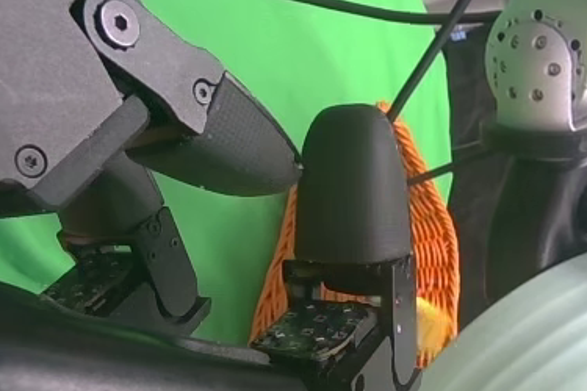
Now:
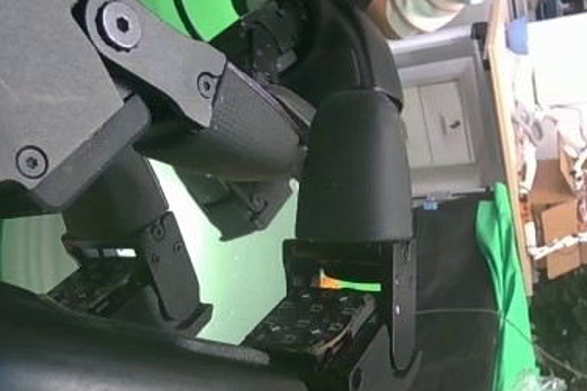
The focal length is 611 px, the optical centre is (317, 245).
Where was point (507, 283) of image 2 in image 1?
hidden
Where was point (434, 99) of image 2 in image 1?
out of view
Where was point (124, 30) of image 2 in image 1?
on the gripper
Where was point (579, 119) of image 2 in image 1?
out of view
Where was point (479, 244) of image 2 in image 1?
hidden
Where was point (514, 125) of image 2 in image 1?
out of view
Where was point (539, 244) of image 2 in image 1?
hidden
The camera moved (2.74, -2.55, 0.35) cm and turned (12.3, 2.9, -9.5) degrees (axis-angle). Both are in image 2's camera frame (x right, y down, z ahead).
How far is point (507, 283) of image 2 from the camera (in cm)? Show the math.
Same point in image 1: hidden, so can't triangulate
Estimated depth ~ 124.2 cm
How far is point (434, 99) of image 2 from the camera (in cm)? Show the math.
Same point in image 1: out of view, so can't triangulate
Estimated depth ~ 215.0 cm
